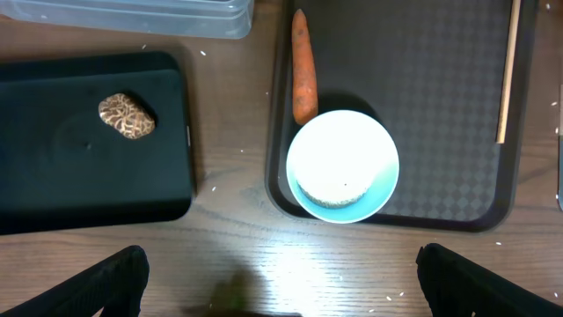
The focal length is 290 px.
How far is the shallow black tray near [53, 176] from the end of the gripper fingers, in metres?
0.38 m
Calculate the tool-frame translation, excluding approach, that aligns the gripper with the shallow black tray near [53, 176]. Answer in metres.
0.28 m left and 0.10 m down
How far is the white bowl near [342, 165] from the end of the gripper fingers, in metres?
0.25 m
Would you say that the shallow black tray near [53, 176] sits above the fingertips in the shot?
yes
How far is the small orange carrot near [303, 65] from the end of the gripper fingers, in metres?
0.27 m
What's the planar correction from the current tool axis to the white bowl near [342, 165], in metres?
0.07 m right and 0.08 m down
